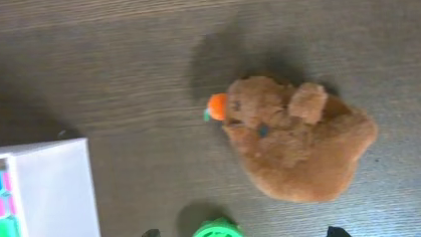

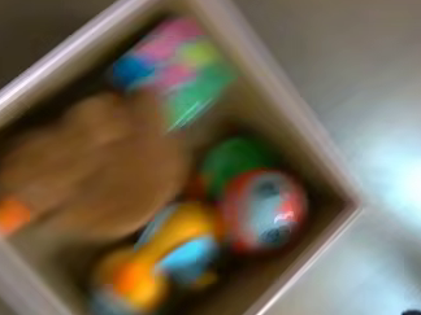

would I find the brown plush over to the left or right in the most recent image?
left

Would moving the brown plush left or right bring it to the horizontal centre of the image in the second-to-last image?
left

